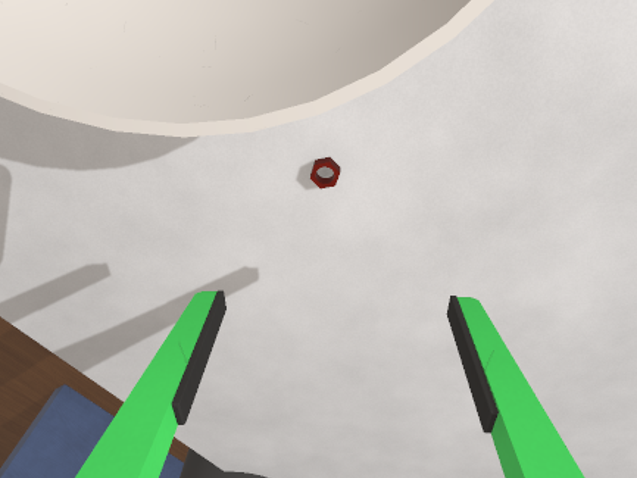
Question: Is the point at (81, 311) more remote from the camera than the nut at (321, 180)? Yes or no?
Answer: yes

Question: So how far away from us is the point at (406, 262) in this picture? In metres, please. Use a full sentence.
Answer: The z-distance from the camera to the point at (406, 262) is 0.169 meters.

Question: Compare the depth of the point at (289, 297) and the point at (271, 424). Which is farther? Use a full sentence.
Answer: Depth comparison of the point at (289, 297) and the point at (271, 424): the farther is the point at (271, 424).

